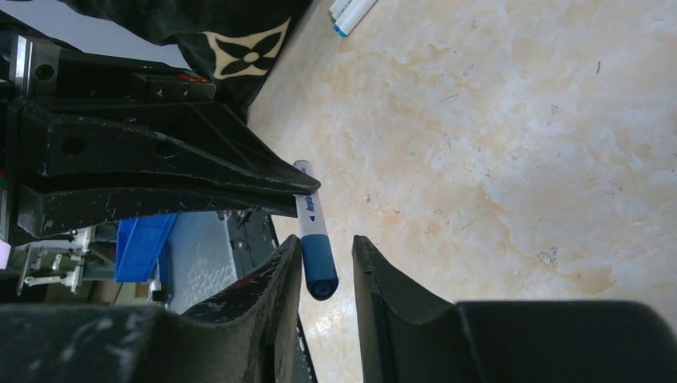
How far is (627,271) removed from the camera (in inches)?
7.09

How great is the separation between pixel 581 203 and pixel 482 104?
0.329 feet

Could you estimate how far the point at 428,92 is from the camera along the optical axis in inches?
12.00

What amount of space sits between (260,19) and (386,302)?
1.629 ft

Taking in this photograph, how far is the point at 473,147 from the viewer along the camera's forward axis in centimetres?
26.2

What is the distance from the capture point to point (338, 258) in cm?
36.7

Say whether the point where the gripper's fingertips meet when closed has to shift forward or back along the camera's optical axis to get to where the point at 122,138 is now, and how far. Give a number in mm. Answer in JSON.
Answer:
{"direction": "back", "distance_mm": 19}

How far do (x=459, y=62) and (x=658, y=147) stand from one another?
150 mm

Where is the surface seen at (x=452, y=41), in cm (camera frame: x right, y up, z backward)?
(9.7, 13.0, -29.3)

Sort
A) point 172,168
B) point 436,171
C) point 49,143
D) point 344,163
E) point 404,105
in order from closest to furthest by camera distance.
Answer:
point 49,143
point 172,168
point 436,171
point 404,105
point 344,163

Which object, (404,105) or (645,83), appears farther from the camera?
(404,105)

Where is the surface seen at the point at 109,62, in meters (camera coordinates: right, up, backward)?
(-0.098, 0.056, -0.146)

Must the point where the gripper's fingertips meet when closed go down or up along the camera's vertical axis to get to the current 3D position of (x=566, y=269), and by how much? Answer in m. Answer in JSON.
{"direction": "down", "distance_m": 0.024}

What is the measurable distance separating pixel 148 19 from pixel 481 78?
46.3 cm

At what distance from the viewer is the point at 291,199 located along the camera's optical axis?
0.188 metres

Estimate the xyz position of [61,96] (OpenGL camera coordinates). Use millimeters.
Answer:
(-102, 36, -126)

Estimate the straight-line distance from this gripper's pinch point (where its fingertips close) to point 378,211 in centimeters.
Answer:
18.8

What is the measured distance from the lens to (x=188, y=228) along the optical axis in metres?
0.779

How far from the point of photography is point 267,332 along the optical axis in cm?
6.9

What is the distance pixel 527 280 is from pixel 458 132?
4.76 inches

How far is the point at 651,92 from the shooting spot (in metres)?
0.184

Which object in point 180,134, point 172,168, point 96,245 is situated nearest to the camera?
point 172,168

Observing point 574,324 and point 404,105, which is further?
point 404,105

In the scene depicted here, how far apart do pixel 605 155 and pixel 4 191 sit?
0.933 feet

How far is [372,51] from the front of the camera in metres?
0.375

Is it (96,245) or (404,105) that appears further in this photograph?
(96,245)

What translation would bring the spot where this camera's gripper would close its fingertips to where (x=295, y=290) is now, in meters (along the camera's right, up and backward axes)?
(-0.010, -0.012, 0.034)
